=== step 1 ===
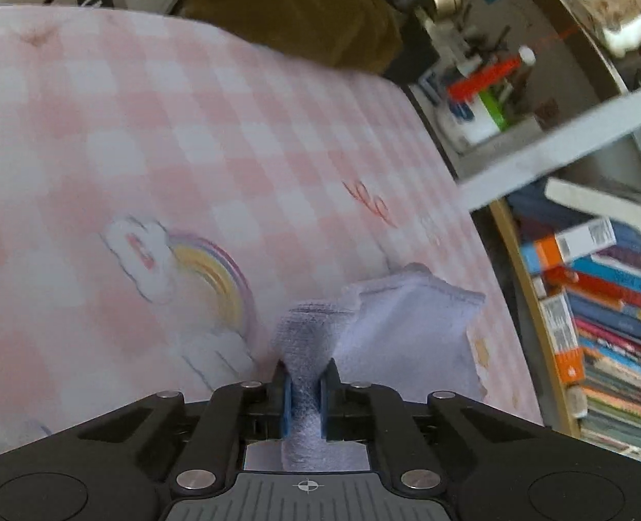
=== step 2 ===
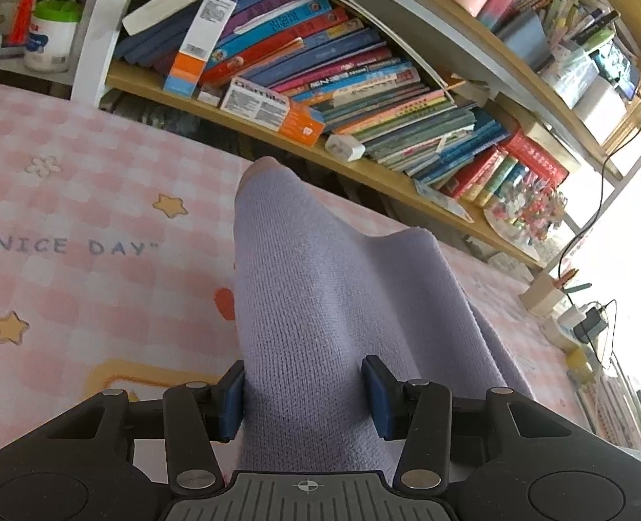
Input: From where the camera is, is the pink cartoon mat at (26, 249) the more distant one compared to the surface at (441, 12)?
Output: No
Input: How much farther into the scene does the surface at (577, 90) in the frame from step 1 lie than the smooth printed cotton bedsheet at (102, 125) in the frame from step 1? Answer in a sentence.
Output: The surface at (577, 90) in the frame from step 1 is 42cm farther back.
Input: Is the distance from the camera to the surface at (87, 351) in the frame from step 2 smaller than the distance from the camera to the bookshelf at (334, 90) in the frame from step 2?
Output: Yes
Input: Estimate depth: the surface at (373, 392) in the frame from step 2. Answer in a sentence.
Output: It's roughly 12cm from the lens.
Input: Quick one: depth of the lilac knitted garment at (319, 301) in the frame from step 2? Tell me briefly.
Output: About 14cm from the camera.
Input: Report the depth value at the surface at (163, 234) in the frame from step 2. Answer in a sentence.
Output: The camera is 32cm from the surface at (163, 234) in the frame from step 2.
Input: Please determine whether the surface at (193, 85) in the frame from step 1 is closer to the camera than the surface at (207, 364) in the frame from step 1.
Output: No
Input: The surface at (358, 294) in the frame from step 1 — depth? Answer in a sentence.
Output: It's about 16cm away.
